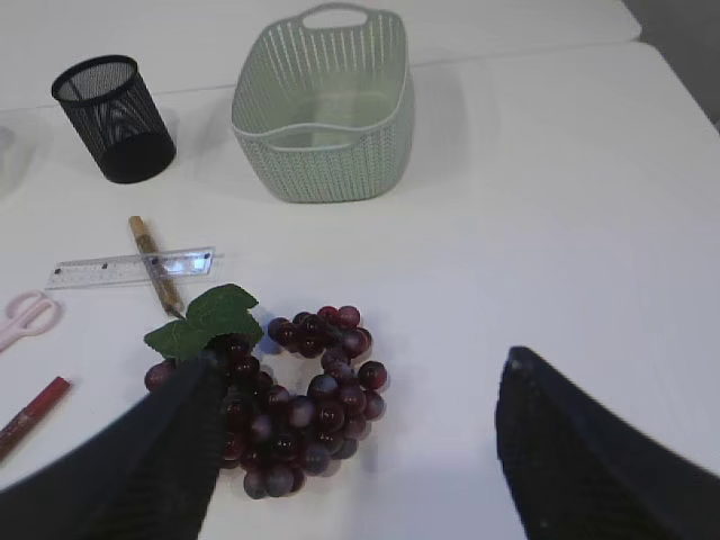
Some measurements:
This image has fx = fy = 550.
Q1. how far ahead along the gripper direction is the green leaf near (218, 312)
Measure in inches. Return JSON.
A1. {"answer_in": 8.4}

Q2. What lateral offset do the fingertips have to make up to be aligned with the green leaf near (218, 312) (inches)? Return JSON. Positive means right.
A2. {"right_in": -3.4}

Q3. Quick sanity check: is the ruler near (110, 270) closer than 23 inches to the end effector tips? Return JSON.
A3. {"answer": true}

